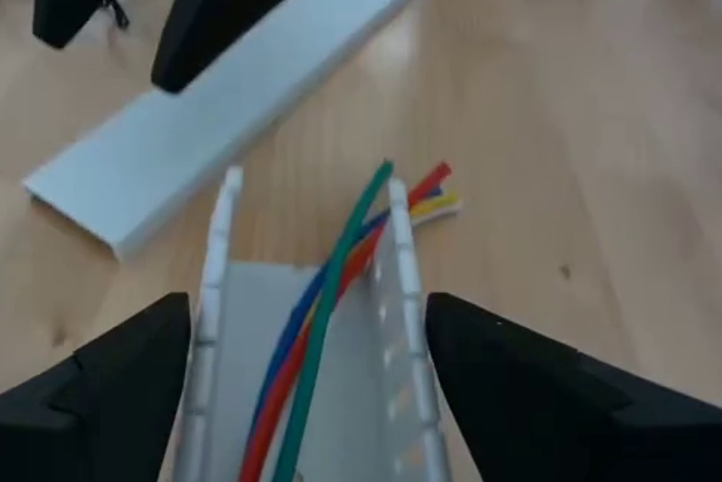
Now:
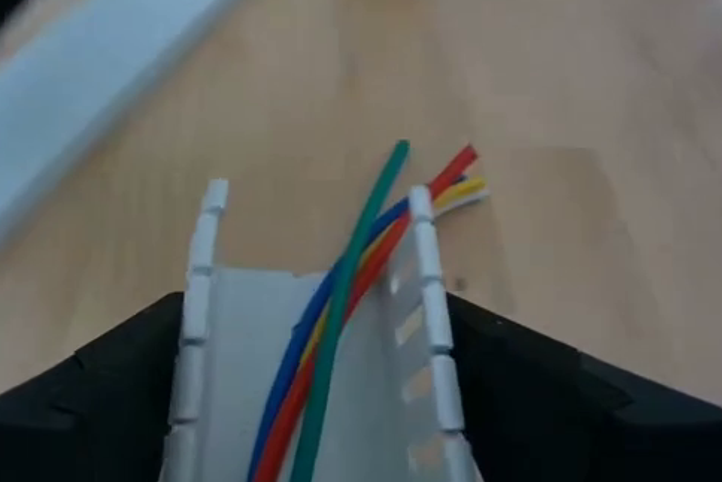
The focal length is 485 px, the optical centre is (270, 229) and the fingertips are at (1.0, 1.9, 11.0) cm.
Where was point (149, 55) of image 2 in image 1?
[302, 73]
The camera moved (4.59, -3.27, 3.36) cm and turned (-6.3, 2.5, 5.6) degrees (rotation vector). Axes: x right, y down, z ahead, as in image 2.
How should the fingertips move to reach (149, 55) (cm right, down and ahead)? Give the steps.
Same point in image 1: (302, 73)
Lens distortion: small
With the camera's turn undone = (302, 73) rotated by (6.3, -2.5, -5.6) degrees = (263, 11)
Parallax in x = 263 - 149 = 114 px
Pixels from centre = 263 - 270 = -7 px
Depth = (focal length * move right - pixels from centre * move ahead) / parallax = (485 * 4.59 - (-7) * 3.36) / 114 = (2226.15 - (-23.52)) / 114 = 2249.67 / 114 = 19.7 cm
Right of the camera = (x - centre x) * depth / focal length = (149 - 270) * 19.7 / 485 = -4.9 cm
Down from the camera = (y - centre y) * depth / focal length = (55 - 229) * 19.7 / 485 = -7.1 cm
From the fingertips = (right, down, depth) - fingertips = (-4.9, -7.1, 19.7) - (1.0, 1.9, 11.0) = (-5.9, -9.0, 8.7) cm
Between the fingers? no
